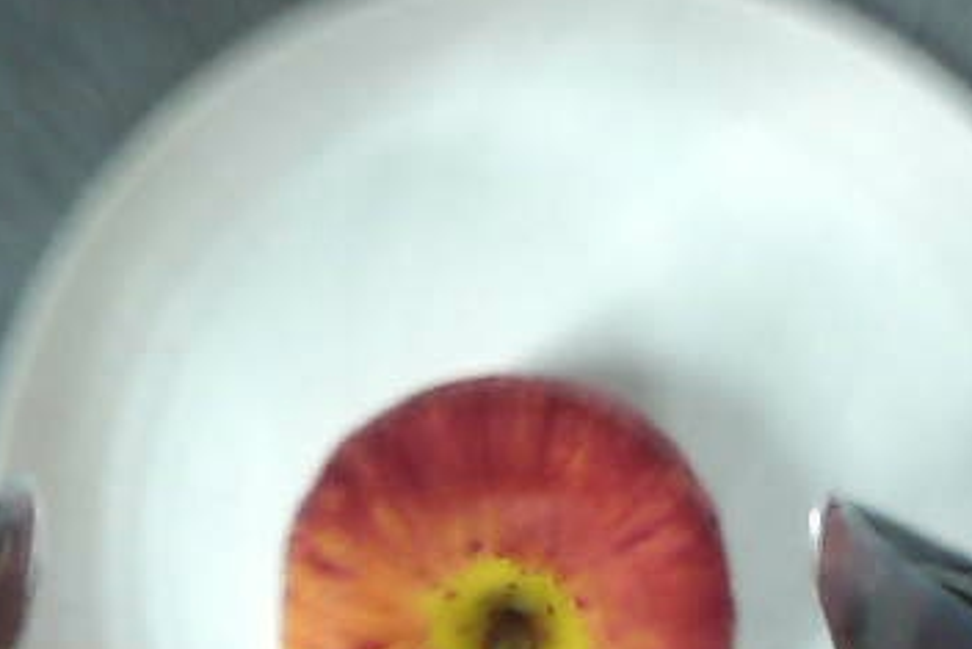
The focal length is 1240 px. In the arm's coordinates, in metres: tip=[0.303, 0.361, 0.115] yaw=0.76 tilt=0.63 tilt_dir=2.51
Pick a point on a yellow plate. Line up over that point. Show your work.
Yellow plate: at (360, 178)
Where the gripper would land: (457, 536)
Gap right in the picture ≈ -0.025 m
Gap up in the picture ≈ 0.069 m
Picture right, in the arm's axes = (cos(yaw), sin(yaw)) = (cos(0.76), sin(0.76)) = (0.725, 0.689)
Picture up, in the arm's axes = (-sin(yaw), cos(yaw)) = (-0.689, 0.725)
Move = gap right × picture right + gap up × picture up = -0.025 × (0.725, 0.689) + 0.069 × (-0.689, 0.725) = (-0.066, 0.033) m
Target = tip + move = (0.303, 0.361) + (-0.066, 0.033) = (0.237, 0.394) m
Length of the move = √((-0.066)² + 0.033²) = 0.074 m
Lined up before moving (within 0.02 m)? 0.074 ≥ 0.02, so no
